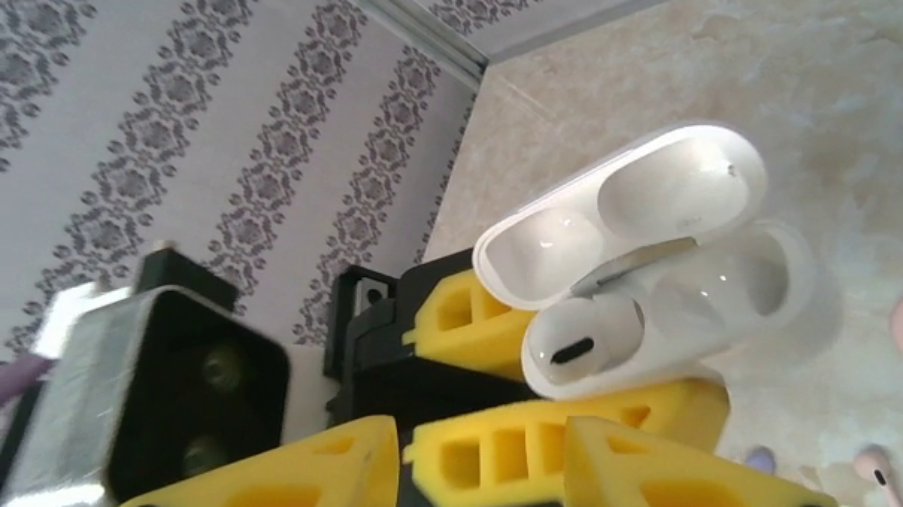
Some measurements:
(1) Suppose someone pokes the pinkish-beige stemmed earbud near (870, 463) so it slides left in the picture; does it go toward the centre or away from the centre of the frame?
Solution: toward the centre
(2) Would a stick that only spans the distance from the camera to the pinkish-beige stemmed earbud near (870, 463) be long enough to touch the white earbud near (578, 336) from the camera?
Solution: yes
(3) Moving straight at a fixed speed, which of the white earbud near (578, 336) or the pinkish-beige stemmed earbud near (870, 463) would take the camera more seconds to touch?
Solution: the pinkish-beige stemmed earbud
(4) To close the gap between the white earbud near (578, 336) and the pinkish-beige stemmed earbud near (870, 463) by moving only the white earbud near (578, 336), which way should the arm slide it in the image, left or right?
Solution: right
